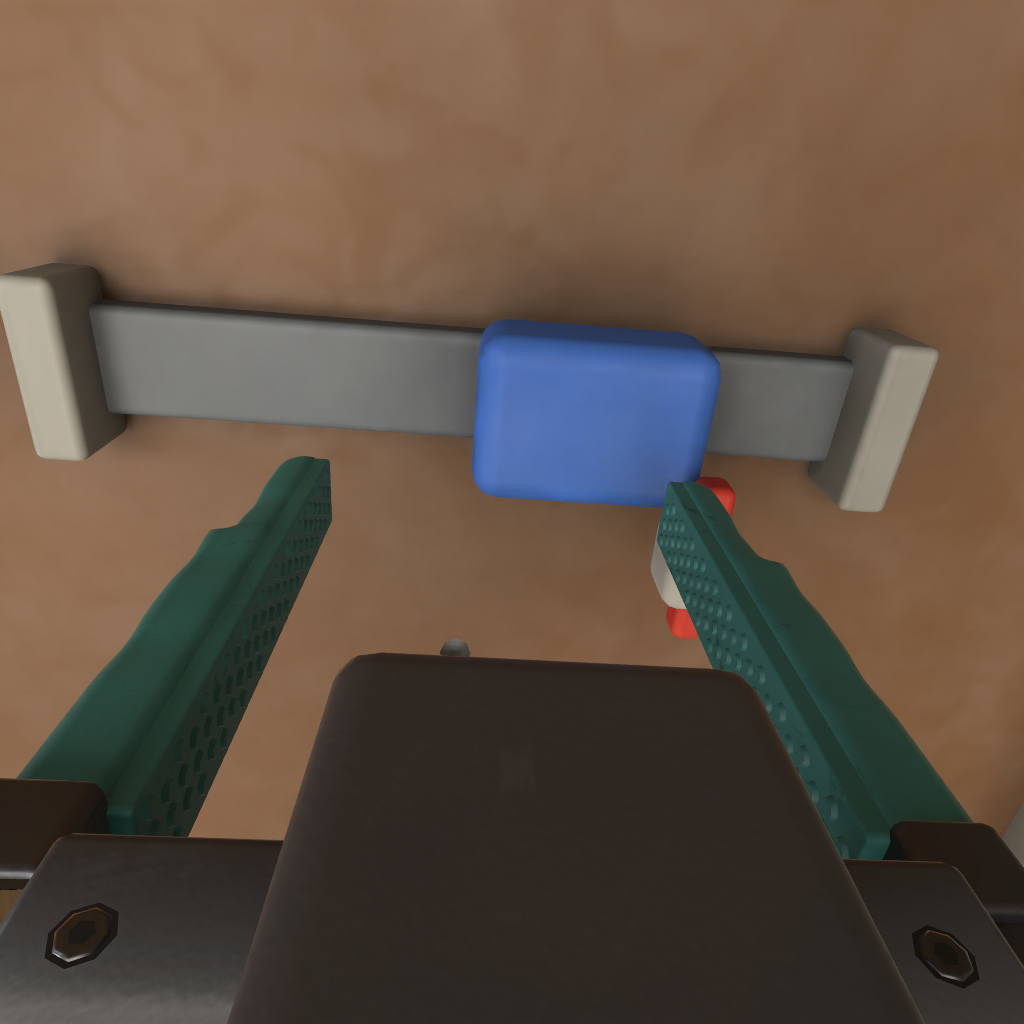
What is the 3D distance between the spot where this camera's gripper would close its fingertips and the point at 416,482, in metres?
0.091

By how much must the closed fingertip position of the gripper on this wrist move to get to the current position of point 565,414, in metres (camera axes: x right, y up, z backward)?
(0.018, 0.025, -0.025)

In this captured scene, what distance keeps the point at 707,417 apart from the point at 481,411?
0.065 m

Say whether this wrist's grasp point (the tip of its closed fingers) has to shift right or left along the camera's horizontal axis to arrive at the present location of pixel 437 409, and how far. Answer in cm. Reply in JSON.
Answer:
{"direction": "left", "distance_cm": 2.2}

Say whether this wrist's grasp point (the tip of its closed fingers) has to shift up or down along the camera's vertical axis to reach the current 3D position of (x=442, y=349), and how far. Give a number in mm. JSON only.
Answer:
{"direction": "up", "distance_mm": 49}

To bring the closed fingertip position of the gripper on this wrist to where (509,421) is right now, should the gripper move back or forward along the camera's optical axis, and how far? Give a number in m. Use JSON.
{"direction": "forward", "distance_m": 0.026}

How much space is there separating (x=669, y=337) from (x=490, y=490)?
70mm

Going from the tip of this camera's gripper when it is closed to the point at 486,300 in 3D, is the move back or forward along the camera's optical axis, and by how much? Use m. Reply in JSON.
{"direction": "forward", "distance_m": 0.056}

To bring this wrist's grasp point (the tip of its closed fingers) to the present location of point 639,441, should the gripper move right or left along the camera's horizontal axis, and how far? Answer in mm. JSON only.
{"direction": "right", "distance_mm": 40}

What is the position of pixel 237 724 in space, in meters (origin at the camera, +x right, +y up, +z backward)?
(-0.043, -0.033, -0.106)

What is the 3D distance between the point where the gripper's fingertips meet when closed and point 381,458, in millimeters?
93

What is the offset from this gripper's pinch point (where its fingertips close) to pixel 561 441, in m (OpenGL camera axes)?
(0.017, 0.018, -0.029)

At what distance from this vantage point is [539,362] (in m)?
0.187

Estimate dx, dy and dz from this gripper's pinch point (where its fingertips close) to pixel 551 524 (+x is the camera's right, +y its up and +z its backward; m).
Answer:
(0.018, -0.008, -0.094)

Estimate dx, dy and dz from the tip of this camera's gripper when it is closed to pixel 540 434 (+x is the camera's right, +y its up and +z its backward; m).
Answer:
(0.011, 0.019, -0.028)

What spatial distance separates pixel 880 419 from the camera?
214 mm

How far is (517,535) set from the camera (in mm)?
265

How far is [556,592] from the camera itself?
27.7 cm

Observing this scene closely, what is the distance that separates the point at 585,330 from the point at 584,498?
0.163ft

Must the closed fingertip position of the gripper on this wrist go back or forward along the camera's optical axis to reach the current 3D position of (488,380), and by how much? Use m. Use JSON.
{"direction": "forward", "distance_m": 0.022}
